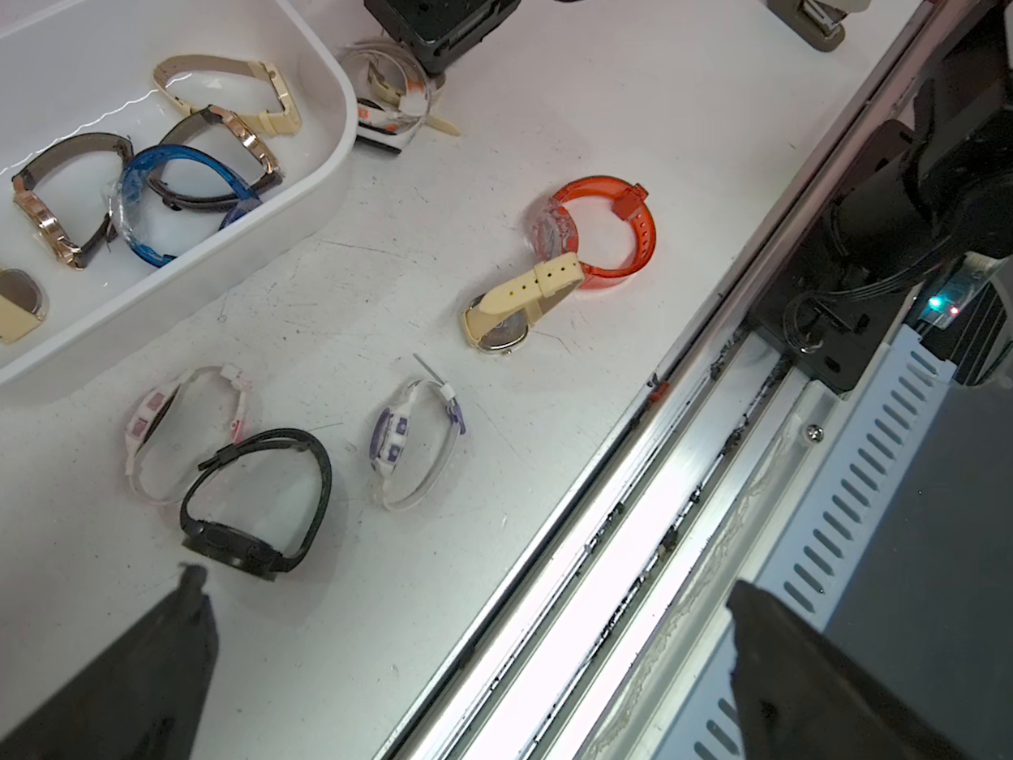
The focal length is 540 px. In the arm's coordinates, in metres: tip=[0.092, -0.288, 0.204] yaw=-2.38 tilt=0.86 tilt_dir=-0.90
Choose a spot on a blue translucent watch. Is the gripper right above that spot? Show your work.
Blue translucent watch: at (173, 215)
Where the gripper would land: (424, 574)
Error right in the picture ≈ -0.151 m
Error up in the picture ≈ 0.182 m
Picture right, in the arm's axes = (cos(yaw), sin(yaw)) = (cos(-2.38), sin(-2.38)) = (-0.724, -0.690)
Picture up, in the arm's axes = (-sin(yaw), cos(yaw)) = (0.690, -0.724)
Move = error right × picture right + error up × picture up = -0.151 × (-0.724, -0.690) + 0.182 × (0.690, -0.724) = (0.235, -0.028) m
New position = tip + move = (0.092, -0.288) + (0.235, -0.028) = (0.327, -0.316) m
Distance to move = √(0.235² + (-0.028)²) = 0.237 m
Lined up (within 0.02 m)? 0.237 ≥ 0.02, so no
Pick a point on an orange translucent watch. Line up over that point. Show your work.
Orange translucent watch: at (607, 229)
Where the gripper would land: (424, 574)
Error right in the picture ≈ 0.113 m
Error up in the picture ≈ 0.187 m
Picture right, in the arm's axes = (cos(yaw), sin(yaw)) = (cos(-2.38), sin(-2.38)) = (-0.724, -0.690)
Picture up, in the arm's axes = (-sin(yaw), cos(yaw)) = (0.690, -0.724)
Move = error right × picture right + error up × picture up = 0.113 × (-0.724, -0.690) + 0.187 × (0.690, -0.724) = (0.047, -0.213) m
New position = tip + move = (0.092, -0.288) + (0.047, -0.213) = (0.139, -0.501) m
Distance to move = √(0.047² + (-0.213)²) = 0.218 m
Already lined up (within 0.02 m)? 0.218 ≥ 0.02, so no
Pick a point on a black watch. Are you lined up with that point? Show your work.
Black watch: at (257, 500)
Where the gripper would land: (424, 574)
Error right in the picture ≈ -0.085 m
Error up in the picture ≈ 0.033 m
Picture right, in the arm's axes = (cos(yaw), sin(yaw)) = (cos(-2.38), sin(-2.38)) = (-0.724, -0.690)
Picture up, in the arm's axes = (-sin(yaw), cos(yaw)) = (0.690, -0.724)
Move = error right × picture right + error up × picture up = -0.085 × (-0.724, -0.690) + 0.033 × (0.690, -0.724) = (0.084, 0.035) m
New position = tip + move = (0.092, -0.288) + (0.084, 0.035) = (0.176, -0.253) m
Distance to move = √(0.084² + 0.035²) = 0.091 m
Lined up (within 0.02 m)? 0.091 ≥ 0.02, so no
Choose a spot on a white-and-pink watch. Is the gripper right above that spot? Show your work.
White-and-pink watch: at (180, 422)
Where the gripper would land: (424, 574)
Error right in the picture ≈ -0.129 m
Error up in the picture ≈ 0.069 m
Picture right, in the arm's axes = (cos(yaw), sin(yaw)) = (cos(-2.38), sin(-2.38)) = (-0.724, -0.690)
Picture up, in the arm's axes = (-sin(yaw), cos(yaw)) = (0.690, -0.724)
Move = error right × picture right + error up × picture up = -0.129 × (-0.724, -0.690) + 0.069 × (0.690, -0.724) = (0.141, 0.039) m
New position = tip + move = (0.092, -0.288) + (0.141, 0.039) = (0.233, -0.249) m
Distance to move = √(0.141² + 0.039²) = 0.146 m
Lined up (within 0.02 m)? 0.146 ≥ 0.02, so no
